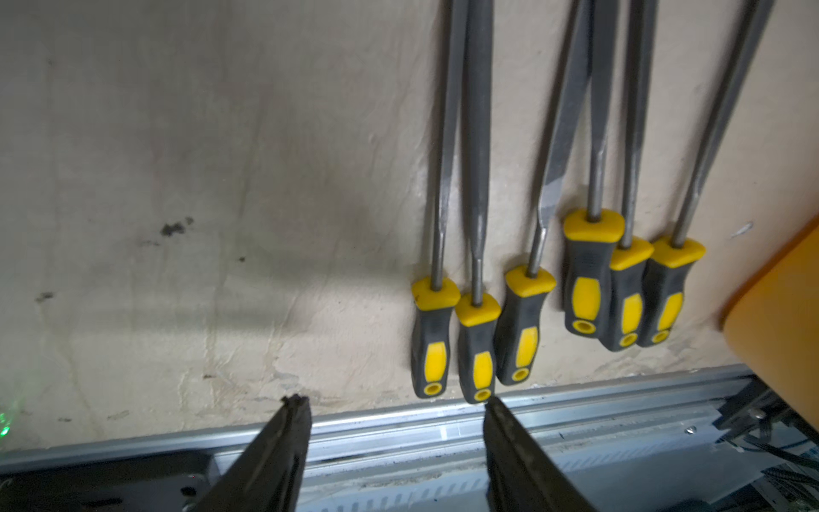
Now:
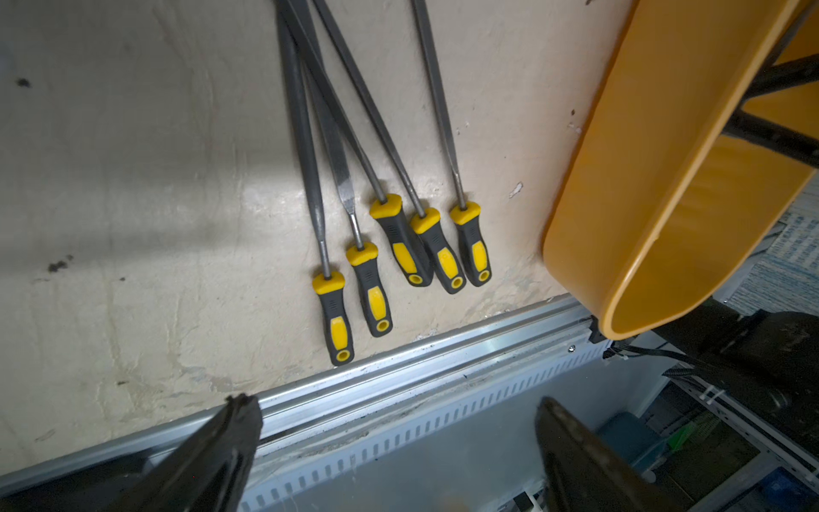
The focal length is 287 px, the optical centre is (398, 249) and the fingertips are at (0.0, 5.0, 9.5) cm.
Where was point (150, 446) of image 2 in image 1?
[219, 445]
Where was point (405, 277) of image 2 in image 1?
[565, 319]
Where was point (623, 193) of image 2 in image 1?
out of view
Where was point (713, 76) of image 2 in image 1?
out of view
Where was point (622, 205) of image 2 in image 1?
out of view
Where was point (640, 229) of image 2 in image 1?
out of view
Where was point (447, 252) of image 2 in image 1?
[637, 300]
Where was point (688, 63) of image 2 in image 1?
out of view
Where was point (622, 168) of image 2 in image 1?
out of view
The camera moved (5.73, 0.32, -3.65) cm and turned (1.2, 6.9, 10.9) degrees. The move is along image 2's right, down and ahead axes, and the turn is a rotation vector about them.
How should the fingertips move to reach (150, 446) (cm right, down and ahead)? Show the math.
Same point in image 1: (219, 445)
Lens distortion: small
Without the rotation = (219, 445) rotated by (-1.2, -6.9, -10.9) degrees = (210, 507)
Parallax in y = 507 - 446 = 61 px
Pixels from centre = 507 - 249 = 258 px
Depth = (focal length * move down - pixels from centre * move ahead) / parallax = (287 * 0.32 - 258 * (-3.65)) / 61 = (91.84 - (-941.7)) / 61 = 1033.54 / 61 = 16.9 cm
Right of the camera: about -14.6 cm
Down from the camera: about 11.0 cm
Offset = (right, down, depth) - fingertips = (-14.6, 11.0, 16.9) - (0.0, 5.0, 9.5) = (-14.6, 6.0, 7.4) cm
Is that point where the fingertips would close? no
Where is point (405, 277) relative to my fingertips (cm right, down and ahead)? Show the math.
Same point in image 1: (565, 319)
Lens distortion: small
Without the rotation = (565, 319) rotated by (-1.2, -6.9, -10.9) degrees = (532, 293)
Parallax in x = 532 - 405 = 127 px
Pixels from centre = 532 - 398 = 134 px
Depth = (focal length * move right - pixels from centre * move ahead) / parallax = (287 * 5.73 - 134 * (-3.65)) / 127 = (1644.51 - (-489.1)) / 127 = 2133.61 / 127 = 16.8 cm
Right of the camera = (x - centre x) * depth / focal length = (405 - 398) * 16.8 / 287 = 0.4 cm
Down from the camera = (y - centre y) * depth / focal length = (277 - 249) * 16.8 / 287 = 1.6 cm
Offset = (right, down, depth) - fingertips = (0.4, 1.6, 16.8) - (0.0, 5.0, 9.5) = (0.4, -3.4, 7.3) cm
Is that point where the fingertips would close? no
